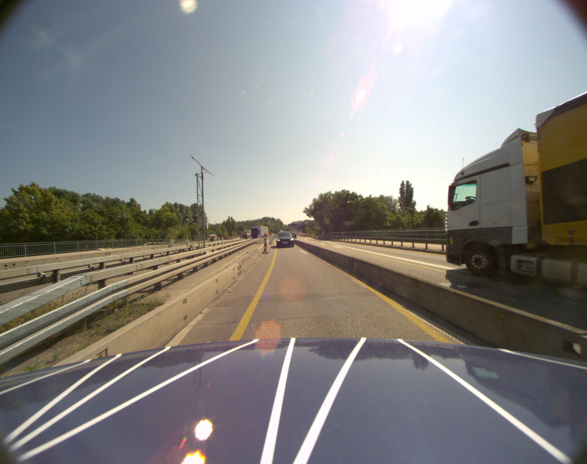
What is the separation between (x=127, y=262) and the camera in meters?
8.13

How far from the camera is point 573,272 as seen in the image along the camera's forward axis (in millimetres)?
4075

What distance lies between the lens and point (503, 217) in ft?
17.5

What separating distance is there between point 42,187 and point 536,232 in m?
51.5

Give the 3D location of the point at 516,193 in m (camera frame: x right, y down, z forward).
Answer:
(5.54, -0.94, 5.18)

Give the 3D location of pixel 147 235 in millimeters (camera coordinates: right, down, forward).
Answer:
(-27020, 678, 38606)

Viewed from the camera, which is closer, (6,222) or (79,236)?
(79,236)

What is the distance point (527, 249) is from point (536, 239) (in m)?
0.84

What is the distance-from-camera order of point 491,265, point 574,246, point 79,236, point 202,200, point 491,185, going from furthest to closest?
point 79,236 > point 202,200 > point 491,265 > point 491,185 > point 574,246

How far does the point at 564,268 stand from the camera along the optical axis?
13.7 ft

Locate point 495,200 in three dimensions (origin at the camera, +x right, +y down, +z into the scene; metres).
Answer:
(5.29, -0.83, 5.44)

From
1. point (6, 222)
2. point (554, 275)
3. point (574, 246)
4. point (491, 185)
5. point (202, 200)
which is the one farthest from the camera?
point (6, 222)

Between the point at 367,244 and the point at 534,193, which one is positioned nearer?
the point at 534,193

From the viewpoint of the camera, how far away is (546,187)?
175 inches

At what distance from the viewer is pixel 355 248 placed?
17005 mm

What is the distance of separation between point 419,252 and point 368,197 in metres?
25.9

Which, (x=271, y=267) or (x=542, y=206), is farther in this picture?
(x=271, y=267)

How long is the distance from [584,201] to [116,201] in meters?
102

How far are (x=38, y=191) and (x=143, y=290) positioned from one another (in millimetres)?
43086

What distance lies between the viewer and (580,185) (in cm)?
393

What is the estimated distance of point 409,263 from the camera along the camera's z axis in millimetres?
9094

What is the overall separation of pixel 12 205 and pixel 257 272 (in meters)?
40.5

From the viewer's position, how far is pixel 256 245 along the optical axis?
27.0m
